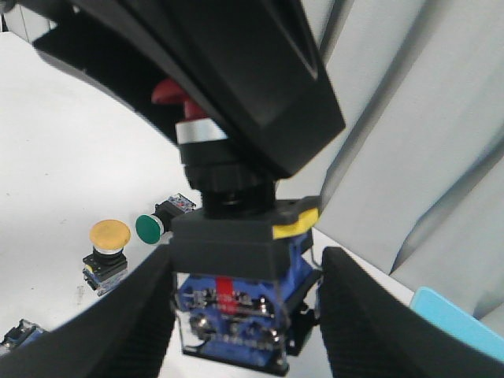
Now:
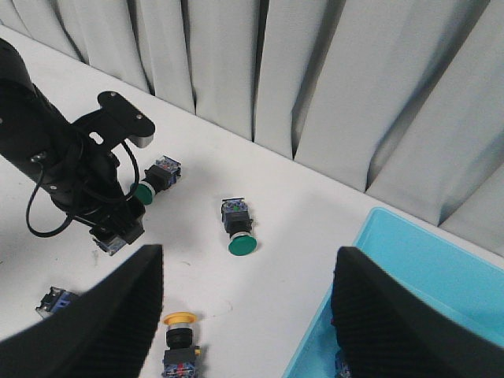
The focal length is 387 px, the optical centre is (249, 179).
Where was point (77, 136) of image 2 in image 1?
moved
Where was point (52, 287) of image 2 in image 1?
[22, 320]
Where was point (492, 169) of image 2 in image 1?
out of view
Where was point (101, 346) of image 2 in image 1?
on the gripper
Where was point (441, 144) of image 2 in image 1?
[495, 227]
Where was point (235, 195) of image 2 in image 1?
hidden
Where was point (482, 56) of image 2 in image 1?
out of view
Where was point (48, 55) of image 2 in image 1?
[69, 79]
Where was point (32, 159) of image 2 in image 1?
moved
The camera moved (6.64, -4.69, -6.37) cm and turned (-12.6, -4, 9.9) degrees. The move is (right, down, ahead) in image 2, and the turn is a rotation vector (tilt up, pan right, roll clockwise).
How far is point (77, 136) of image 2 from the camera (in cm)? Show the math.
Same point in image 1: it moved, so can't triangulate
Depth by eye: about 33.6 cm
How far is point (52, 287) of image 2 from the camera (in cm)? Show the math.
Same point in image 1: (22, 320)
Lens distortion: small
With the camera's turn undone = (22, 320) rotated by (12.6, 4, -9.9) degrees = (87, 257)
Shift in x = 87 - 52 = 35 px
Pixels from centre = 87 - 249 = -162 px
Depth = (focal length * move right - pixels from centre * move ahead) / shift = (387 * 6.64 - (-162) * (-6.37)) / 35 = (2569.68 - 1031.94) / 35 = 1537.74 / 35 = 43.9 cm
